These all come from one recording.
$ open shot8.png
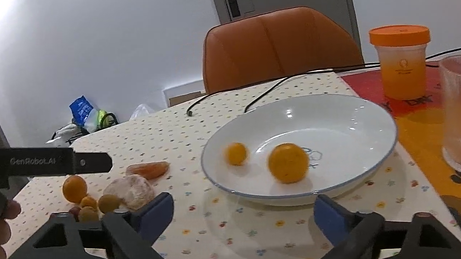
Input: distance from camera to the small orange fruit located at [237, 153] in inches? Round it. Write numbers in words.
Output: Twelve inches
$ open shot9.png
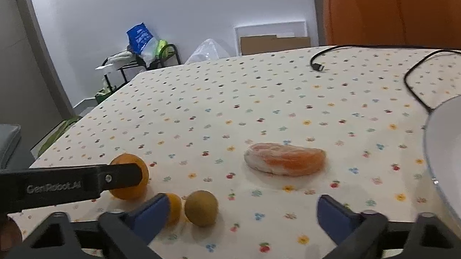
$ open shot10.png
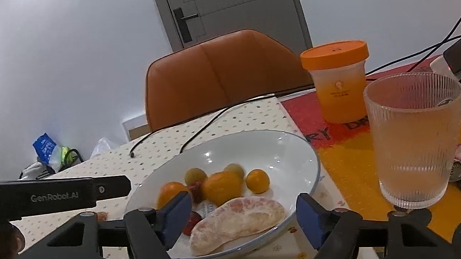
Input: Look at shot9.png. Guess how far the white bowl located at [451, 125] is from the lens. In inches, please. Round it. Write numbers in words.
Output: Seven inches
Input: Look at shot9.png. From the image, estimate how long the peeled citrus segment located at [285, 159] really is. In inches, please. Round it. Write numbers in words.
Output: Three inches
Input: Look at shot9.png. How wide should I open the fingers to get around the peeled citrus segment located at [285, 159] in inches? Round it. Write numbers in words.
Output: One inch
